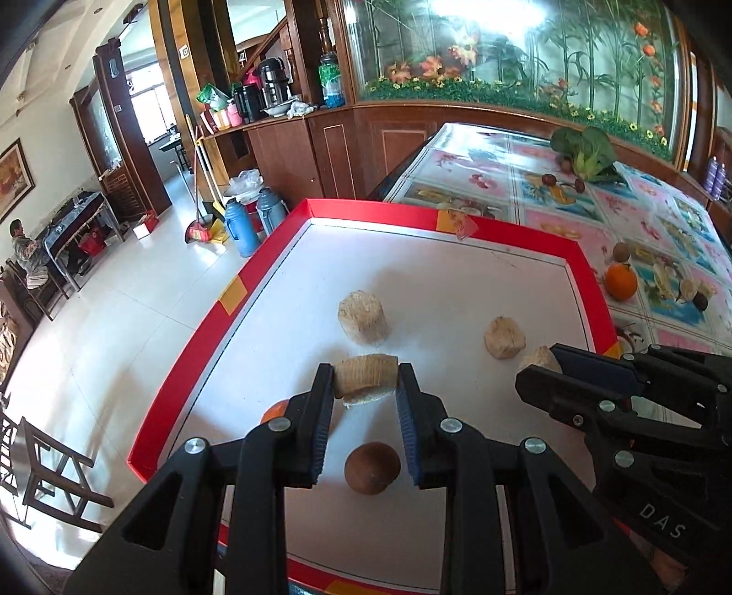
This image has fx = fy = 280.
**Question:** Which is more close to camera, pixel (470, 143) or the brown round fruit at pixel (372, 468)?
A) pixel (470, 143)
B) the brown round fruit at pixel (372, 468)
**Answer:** B

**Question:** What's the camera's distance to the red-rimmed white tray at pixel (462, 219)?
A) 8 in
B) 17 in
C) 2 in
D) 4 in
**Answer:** A

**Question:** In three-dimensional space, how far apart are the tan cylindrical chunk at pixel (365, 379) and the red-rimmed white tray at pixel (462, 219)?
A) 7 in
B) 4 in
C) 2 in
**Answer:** A

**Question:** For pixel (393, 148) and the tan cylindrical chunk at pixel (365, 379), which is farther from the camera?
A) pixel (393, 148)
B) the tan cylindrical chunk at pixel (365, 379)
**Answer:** A

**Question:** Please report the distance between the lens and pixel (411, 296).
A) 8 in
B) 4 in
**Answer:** A

